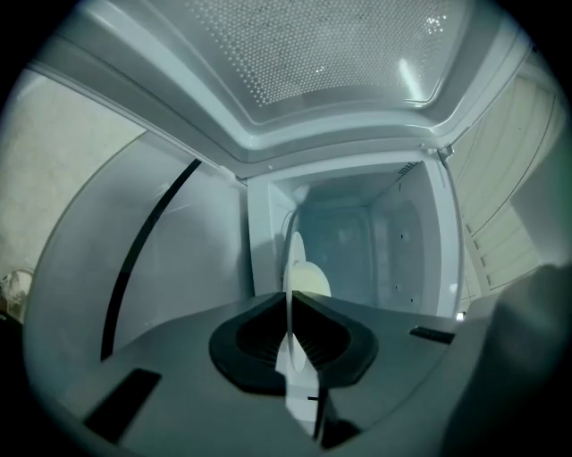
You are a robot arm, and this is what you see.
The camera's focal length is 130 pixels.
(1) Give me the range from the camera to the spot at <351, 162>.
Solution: 4.9 inches.
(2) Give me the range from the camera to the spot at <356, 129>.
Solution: 3.4 inches.
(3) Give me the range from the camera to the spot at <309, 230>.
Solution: 14.0 inches.
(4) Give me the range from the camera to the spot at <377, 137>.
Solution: 3.6 inches.
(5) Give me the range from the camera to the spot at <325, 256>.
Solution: 13.6 inches.
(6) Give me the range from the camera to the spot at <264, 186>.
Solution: 6.0 inches.
